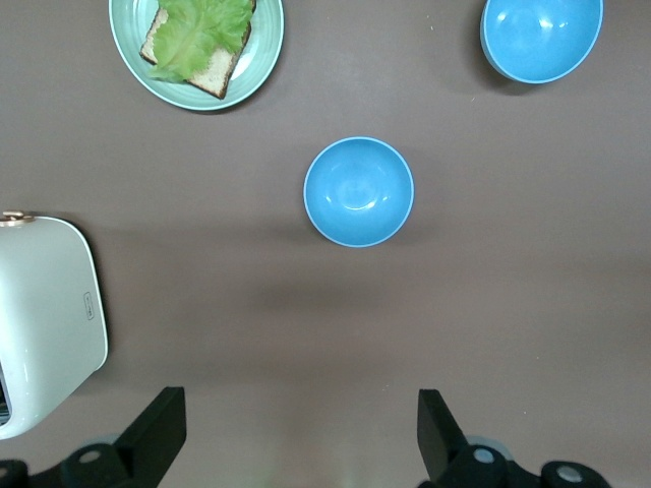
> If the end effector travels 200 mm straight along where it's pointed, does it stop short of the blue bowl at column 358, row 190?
yes
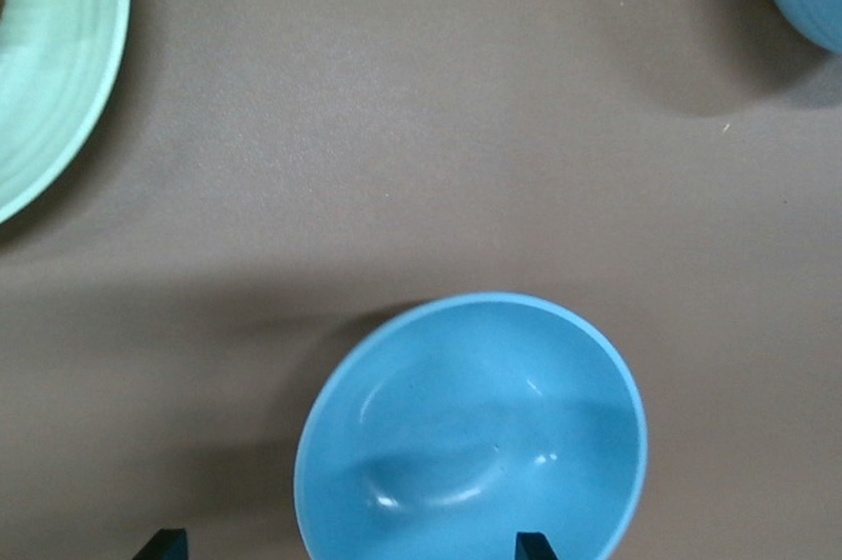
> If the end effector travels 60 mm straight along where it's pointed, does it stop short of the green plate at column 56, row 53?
no
